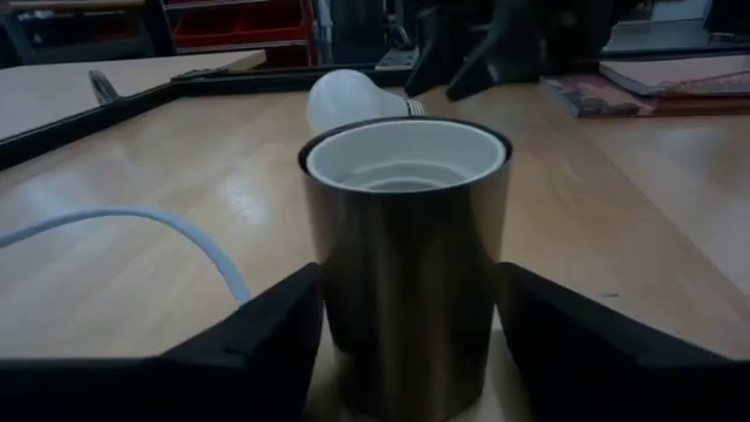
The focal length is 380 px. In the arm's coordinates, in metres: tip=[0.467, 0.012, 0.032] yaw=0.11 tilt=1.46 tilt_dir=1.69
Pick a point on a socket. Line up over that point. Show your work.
Socket: pixel (407, 251)
Going straight down, the gripper lands at: (413, 279)
Error right in the picture ≈ -0.004 m
Error up in the picture ≈ -0.024 m (measured parallel to the ground, though from here the point appears above the landing spot)
Picture right, in the arm's axes = (cos(yaw), sin(yaw)) = (cos(0.11), sin(0.11)) = (0.994, 0.110)
Picture up, in the arm's axes = (-sin(yaw), cos(yaw)) = (-0.110, 0.994)
Move = error right × picture right + error up × picture up = -0.004 × (0.994, 0.110) + (-0.024) × (-0.110, 0.994) = (-0.001, -0.024) m
New position = tip + move = (0.467, 0.012) + (-0.001, -0.024) = (0.466, -0.012) m
Length of the move = √((-0.001)² + (-0.024)²) = 0.024 m
Lined up already (within 0.02 m)? 0.024 ≥ 0.02, so no
